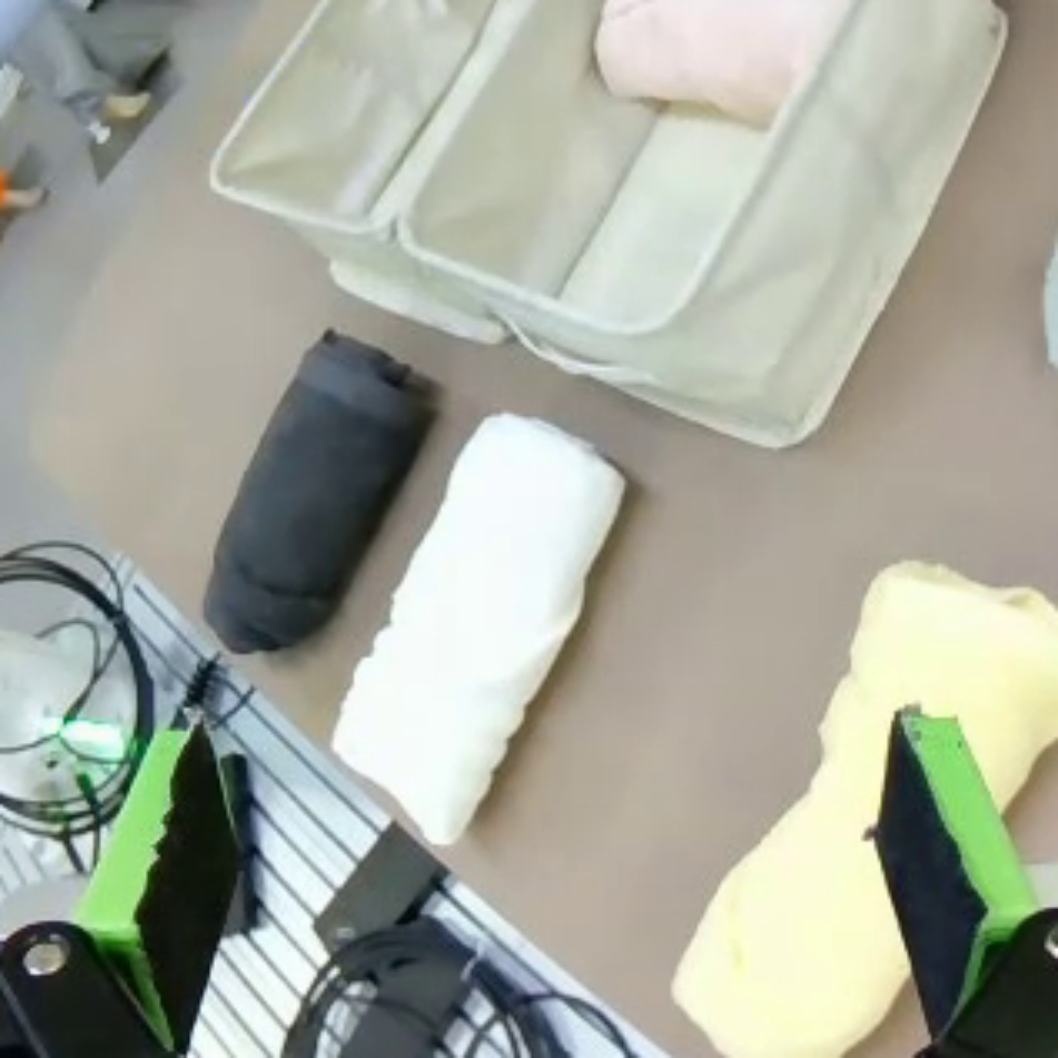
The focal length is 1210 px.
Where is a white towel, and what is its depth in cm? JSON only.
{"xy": [485, 605], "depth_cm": 60.8}
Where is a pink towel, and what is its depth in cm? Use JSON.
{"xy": [692, 31], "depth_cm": 62.0}
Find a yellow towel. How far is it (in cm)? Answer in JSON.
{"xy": [789, 972], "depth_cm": 44.1}
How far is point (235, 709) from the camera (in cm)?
100.4
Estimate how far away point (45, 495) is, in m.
2.811
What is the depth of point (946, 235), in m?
0.609
